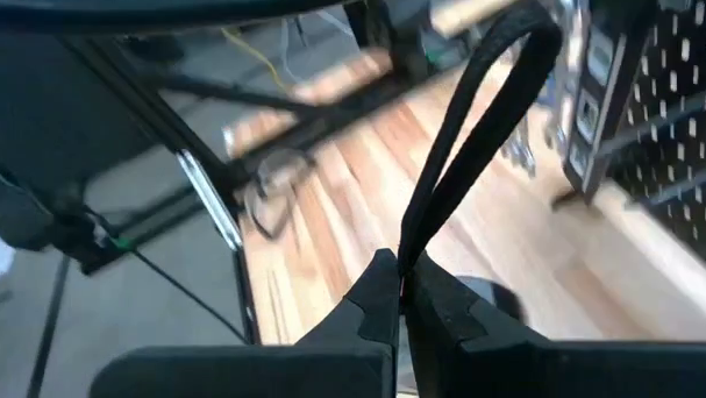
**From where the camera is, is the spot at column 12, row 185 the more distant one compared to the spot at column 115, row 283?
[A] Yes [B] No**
B

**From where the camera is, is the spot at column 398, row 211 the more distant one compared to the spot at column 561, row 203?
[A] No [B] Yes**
B

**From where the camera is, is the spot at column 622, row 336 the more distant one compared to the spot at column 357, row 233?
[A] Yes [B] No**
B

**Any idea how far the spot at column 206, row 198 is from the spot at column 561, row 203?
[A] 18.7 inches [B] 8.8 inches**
A

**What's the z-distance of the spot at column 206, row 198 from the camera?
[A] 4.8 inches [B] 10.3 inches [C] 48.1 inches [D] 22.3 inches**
D

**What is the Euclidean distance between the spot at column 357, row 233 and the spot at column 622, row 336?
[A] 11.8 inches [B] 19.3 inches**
A

